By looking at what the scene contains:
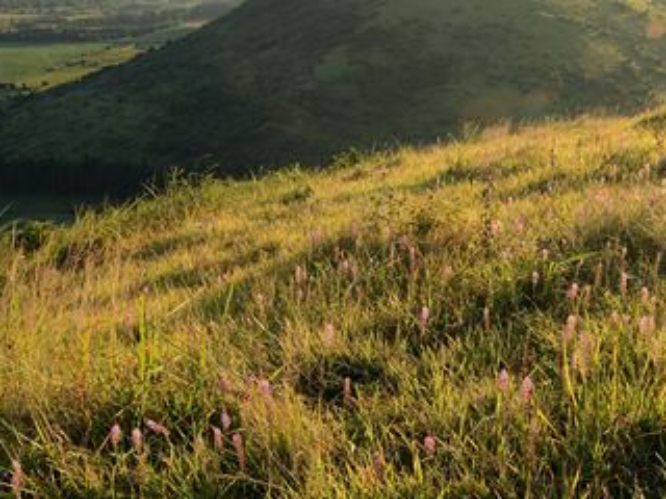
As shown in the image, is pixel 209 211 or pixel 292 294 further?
pixel 209 211

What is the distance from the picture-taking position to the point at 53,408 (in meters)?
3.44

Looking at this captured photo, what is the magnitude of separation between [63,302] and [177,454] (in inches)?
134

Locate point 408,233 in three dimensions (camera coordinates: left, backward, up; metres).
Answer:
(-0.57, -5.53, 0.12)

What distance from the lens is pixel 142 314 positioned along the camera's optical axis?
14.1ft

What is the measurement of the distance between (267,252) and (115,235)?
504 cm

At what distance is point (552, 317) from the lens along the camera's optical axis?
406cm

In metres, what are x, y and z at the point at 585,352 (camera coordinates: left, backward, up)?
(-1.12, -3.33, -0.45)

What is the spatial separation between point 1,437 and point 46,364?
70 cm

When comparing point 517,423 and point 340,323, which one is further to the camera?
point 340,323

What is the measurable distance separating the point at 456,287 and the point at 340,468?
2010 mm

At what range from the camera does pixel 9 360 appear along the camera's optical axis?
4.00m

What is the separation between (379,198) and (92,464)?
5.26m

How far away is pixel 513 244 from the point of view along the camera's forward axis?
518 cm

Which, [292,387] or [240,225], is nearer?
[292,387]

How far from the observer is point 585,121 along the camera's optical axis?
19074 millimetres

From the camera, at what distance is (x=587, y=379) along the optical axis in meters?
3.29

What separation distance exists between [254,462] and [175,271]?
18.4ft

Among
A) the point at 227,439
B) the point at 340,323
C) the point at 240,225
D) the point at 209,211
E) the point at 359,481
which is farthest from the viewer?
the point at 209,211

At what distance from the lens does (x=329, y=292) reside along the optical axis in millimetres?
5024

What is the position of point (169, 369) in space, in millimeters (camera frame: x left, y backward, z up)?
(815, -3693, -593)

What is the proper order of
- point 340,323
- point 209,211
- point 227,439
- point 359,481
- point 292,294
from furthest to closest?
point 209,211 → point 292,294 → point 340,323 → point 227,439 → point 359,481

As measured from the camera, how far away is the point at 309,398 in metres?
3.56
